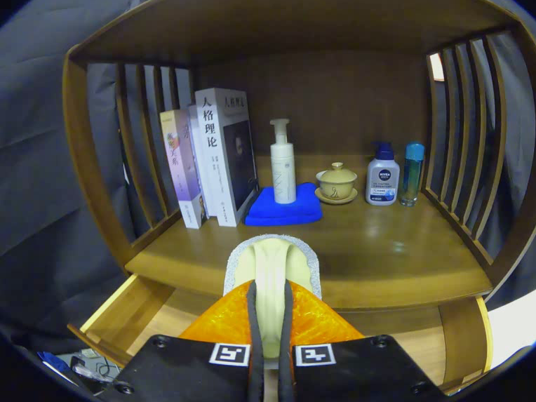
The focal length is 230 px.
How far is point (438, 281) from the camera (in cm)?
21.0
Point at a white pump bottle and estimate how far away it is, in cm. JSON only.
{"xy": [280, 149], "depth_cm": 41.1}
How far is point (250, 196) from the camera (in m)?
0.483
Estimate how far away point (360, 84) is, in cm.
41.1
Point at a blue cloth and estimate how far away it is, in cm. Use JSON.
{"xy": [267, 213], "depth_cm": 39.9}
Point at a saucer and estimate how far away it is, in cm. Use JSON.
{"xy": [330, 201], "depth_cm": 43.9}
